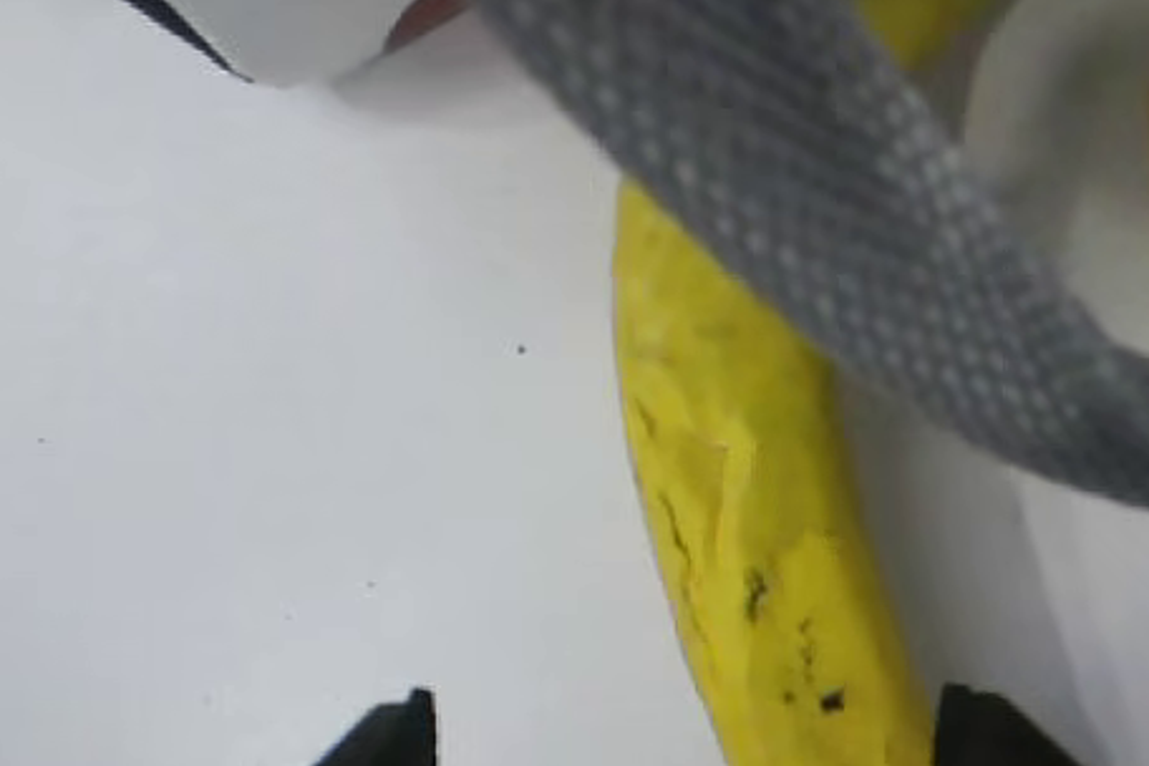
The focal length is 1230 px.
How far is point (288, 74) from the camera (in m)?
0.182
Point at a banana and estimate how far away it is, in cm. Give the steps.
Position in the image: (787, 623)
Edges: (699, 683), (894, 624)
Apparent size = sqrt((894 - 699)^2 + (683 - 624)^2) = 204 px
Real size: about 2.7 cm
Distance = focal length * real size / apparent size = 1230 * 2.7 / 204 = 16.3 cm
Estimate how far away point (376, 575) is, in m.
0.235
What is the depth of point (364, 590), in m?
0.236
